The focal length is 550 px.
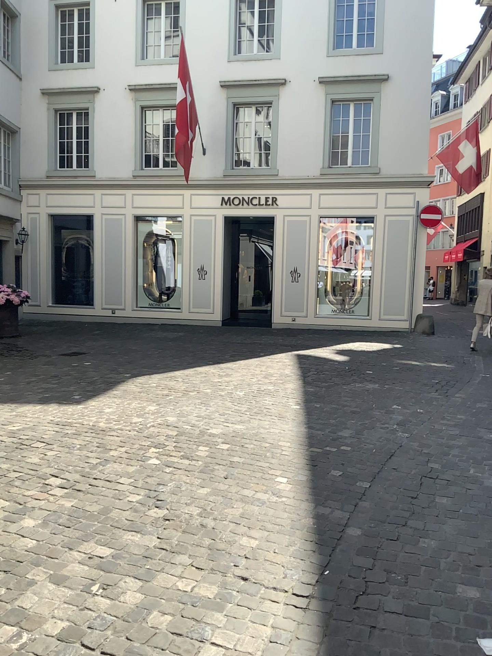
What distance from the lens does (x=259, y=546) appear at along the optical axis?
2830mm

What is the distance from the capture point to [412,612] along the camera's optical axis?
7.59 feet

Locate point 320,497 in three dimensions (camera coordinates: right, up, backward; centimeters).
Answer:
(46, -108, -345)

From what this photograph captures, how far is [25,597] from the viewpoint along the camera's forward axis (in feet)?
7.69

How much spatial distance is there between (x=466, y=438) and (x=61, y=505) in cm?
336

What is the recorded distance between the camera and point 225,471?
3.79 m

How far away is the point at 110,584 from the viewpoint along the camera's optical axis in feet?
8.04

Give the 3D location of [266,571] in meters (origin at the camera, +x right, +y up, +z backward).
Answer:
(0.09, -1.17, -2.60)

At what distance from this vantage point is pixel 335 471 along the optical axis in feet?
12.7

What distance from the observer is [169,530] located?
9.67 feet

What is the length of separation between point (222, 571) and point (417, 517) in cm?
127

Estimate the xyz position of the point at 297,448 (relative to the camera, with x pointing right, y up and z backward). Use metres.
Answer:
(0.40, -0.97, -4.32)

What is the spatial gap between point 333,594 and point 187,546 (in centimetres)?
78

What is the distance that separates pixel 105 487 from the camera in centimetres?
346

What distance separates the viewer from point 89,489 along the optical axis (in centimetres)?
342
